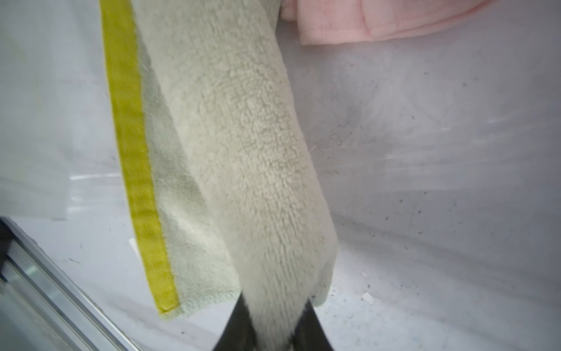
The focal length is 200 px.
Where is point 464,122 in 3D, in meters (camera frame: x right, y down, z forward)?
(0.107, -0.028, 0.111)

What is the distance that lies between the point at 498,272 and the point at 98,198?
30.2 cm

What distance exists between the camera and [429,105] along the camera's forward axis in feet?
0.373

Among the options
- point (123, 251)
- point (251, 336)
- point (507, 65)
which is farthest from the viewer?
point (123, 251)

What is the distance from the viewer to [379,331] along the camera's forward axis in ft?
0.441

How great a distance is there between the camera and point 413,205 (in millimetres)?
121

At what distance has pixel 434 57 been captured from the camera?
0.111 meters

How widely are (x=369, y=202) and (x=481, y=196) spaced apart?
0.197ft

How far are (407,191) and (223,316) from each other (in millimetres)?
162

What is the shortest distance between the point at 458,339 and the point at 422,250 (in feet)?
0.187

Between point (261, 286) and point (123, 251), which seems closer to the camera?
point (261, 286)

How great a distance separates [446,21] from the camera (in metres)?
0.108

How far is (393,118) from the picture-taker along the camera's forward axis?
118 millimetres

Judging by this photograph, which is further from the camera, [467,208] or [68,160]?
[68,160]

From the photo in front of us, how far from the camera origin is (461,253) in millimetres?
118

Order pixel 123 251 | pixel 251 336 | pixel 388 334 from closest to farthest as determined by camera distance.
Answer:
1. pixel 251 336
2. pixel 388 334
3. pixel 123 251

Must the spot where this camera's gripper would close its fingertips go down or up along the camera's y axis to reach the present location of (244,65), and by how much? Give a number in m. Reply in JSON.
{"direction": "up", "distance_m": 0.086}

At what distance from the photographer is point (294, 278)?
0.070 m

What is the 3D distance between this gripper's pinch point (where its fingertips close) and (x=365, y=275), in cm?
7.3

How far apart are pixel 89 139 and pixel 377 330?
27.0cm

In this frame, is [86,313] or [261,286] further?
[86,313]

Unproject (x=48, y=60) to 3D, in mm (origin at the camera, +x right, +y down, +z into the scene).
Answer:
(-203, -96, 175)

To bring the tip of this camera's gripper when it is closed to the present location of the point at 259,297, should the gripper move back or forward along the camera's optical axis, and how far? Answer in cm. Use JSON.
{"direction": "back", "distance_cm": 2.6}

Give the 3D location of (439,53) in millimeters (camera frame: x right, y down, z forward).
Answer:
(93, -64, 110)

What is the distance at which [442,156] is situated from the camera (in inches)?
4.53

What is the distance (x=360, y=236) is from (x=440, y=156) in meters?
0.065

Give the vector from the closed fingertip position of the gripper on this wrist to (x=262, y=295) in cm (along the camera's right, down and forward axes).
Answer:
(-0.5, -1.1, -2.6)
